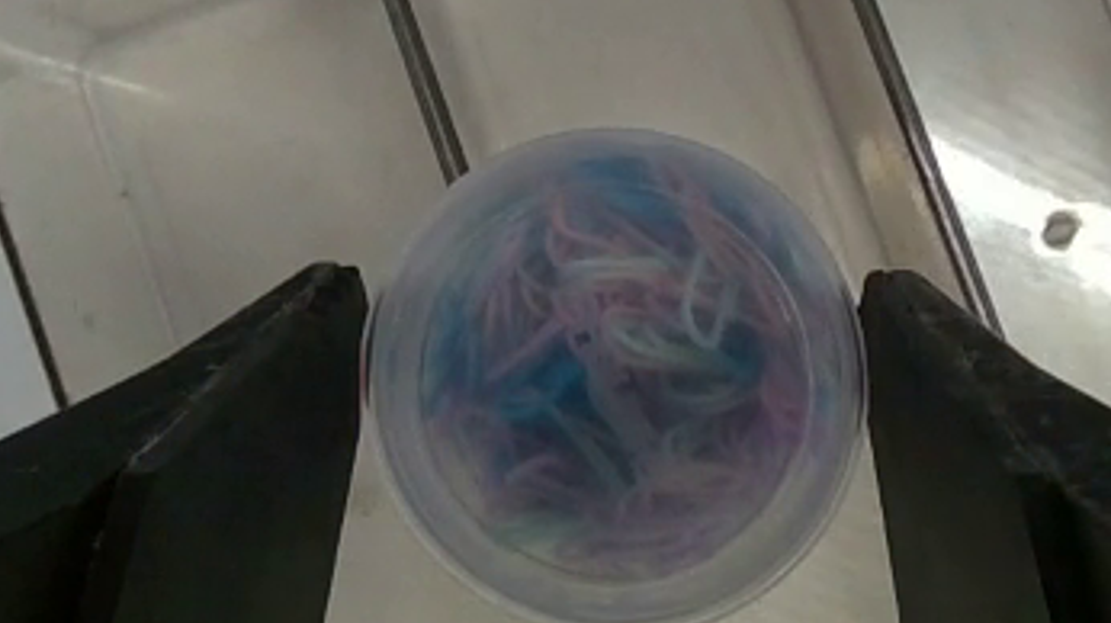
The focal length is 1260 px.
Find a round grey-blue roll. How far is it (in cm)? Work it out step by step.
Pixel: (614, 374)
Opposite edges: (493, 600), (746, 167)
Apparent size = sqrt((746 - 493)^2 + (600 - 167)^2) = 501 px
Actual size: about 5.6 cm
Depth = focal length * actual size / apparent size = 1260 * 5.6 / 501 = 14.1 cm
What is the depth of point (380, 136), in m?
0.28
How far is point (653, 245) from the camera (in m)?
0.14
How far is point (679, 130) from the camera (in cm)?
28.0
